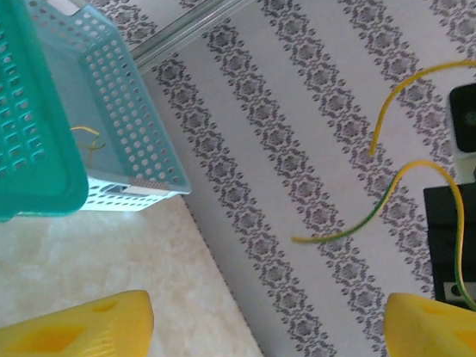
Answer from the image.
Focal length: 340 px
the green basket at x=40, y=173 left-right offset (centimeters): 15 to the left
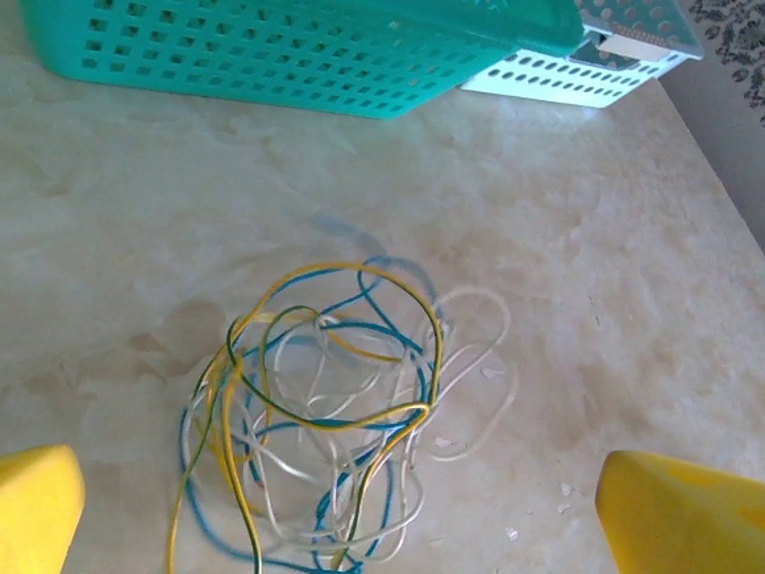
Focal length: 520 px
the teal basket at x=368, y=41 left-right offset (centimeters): 1 to the right
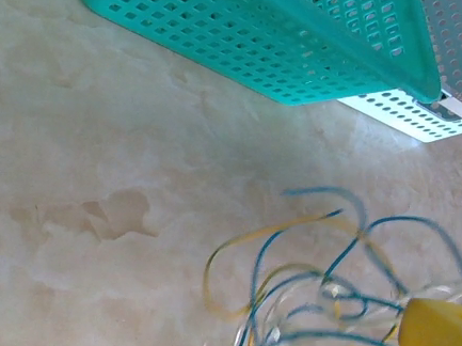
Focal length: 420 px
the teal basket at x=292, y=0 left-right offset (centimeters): 5 to the right
